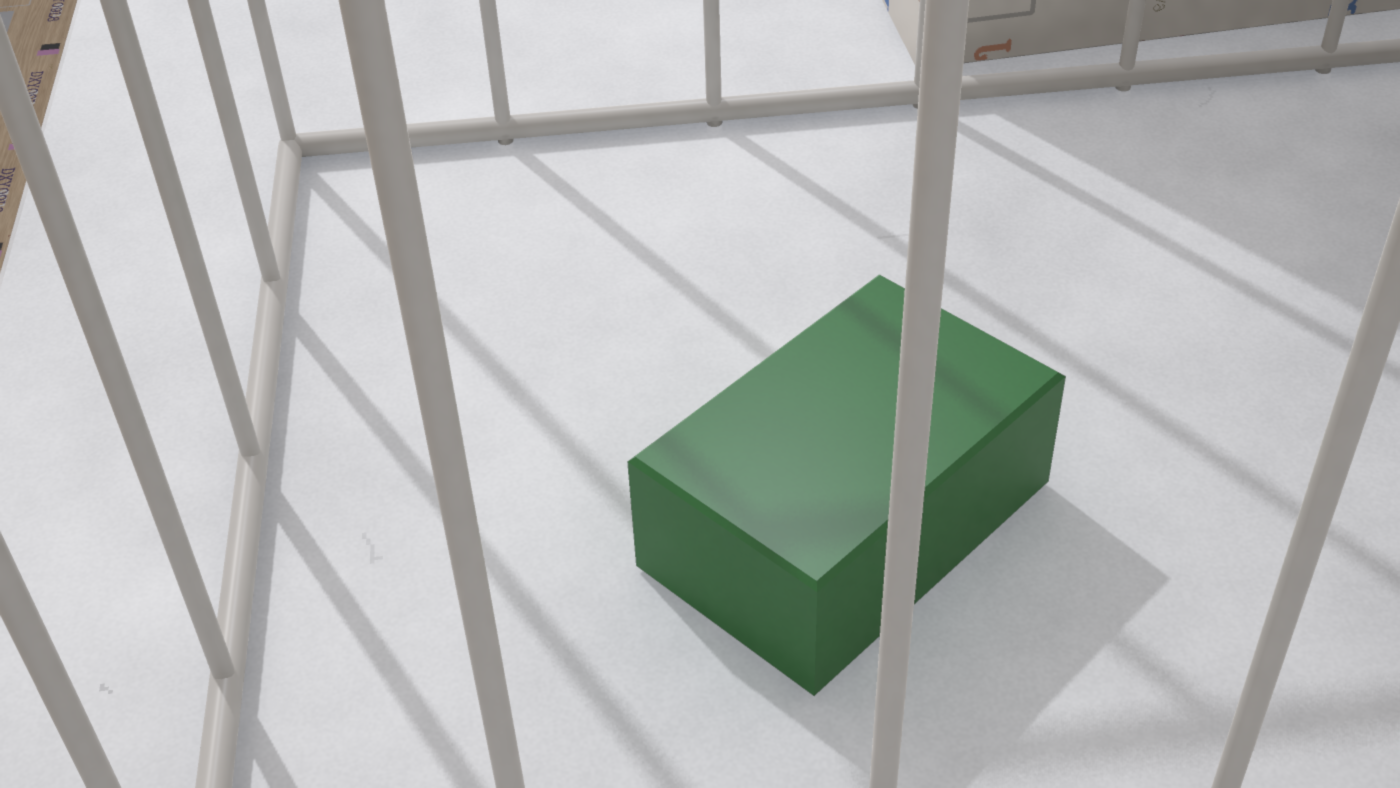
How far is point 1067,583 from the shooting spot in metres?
0.268

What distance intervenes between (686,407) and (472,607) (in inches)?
5.08

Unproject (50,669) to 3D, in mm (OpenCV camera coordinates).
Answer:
(-68, 29, 174)

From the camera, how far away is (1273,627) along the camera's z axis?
0.632 feet

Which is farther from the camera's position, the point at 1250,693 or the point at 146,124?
the point at 146,124

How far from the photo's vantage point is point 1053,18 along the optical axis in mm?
374

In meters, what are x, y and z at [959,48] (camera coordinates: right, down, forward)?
(0.021, -0.028, 0.134)

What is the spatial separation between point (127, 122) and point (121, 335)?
74 millimetres

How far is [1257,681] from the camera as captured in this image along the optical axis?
20.0 cm

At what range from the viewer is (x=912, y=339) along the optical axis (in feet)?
0.510

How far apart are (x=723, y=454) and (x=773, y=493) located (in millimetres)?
11

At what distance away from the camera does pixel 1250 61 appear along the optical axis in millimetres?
367

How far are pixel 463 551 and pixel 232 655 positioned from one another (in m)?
0.102

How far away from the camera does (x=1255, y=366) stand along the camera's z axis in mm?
303

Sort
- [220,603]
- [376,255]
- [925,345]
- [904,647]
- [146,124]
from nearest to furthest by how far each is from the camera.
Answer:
1. [925,345]
2. [904,647]
3. [146,124]
4. [220,603]
5. [376,255]

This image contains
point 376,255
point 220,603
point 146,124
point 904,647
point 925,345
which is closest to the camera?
point 925,345

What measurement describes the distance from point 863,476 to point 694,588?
3.3 centimetres

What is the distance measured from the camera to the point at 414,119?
369 mm

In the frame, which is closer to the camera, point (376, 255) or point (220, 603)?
point (220, 603)

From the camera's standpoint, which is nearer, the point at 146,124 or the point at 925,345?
the point at 925,345

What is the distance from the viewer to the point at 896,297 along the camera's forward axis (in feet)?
0.918

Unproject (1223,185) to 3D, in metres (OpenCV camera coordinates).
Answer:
(0.107, -0.043, 0.343)

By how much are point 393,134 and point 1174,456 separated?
18.9 centimetres
